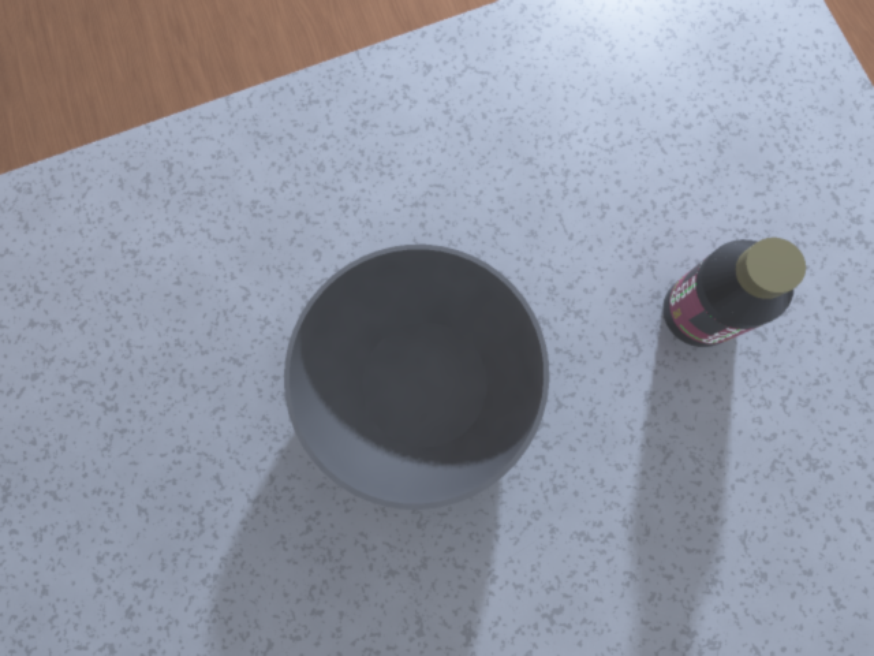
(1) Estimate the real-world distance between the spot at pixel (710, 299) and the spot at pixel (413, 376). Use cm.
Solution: approx. 19.4 centimeters
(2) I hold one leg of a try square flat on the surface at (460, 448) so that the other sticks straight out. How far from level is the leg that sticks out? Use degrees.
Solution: approx. 45 deg
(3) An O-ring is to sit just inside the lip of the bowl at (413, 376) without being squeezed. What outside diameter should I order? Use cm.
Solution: approx. 14.8 centimeters
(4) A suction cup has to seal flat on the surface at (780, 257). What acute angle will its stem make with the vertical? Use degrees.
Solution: approx. 0 deg
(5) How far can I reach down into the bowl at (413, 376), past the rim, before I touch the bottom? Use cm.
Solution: approx. 6.7 centimeters
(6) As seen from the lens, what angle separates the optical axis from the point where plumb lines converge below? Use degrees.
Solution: approx. 12 deg
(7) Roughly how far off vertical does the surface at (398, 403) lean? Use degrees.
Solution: approx. 90 deg
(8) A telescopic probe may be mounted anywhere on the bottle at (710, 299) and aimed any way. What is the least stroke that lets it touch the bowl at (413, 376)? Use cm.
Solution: approx. 9.5 centimeters
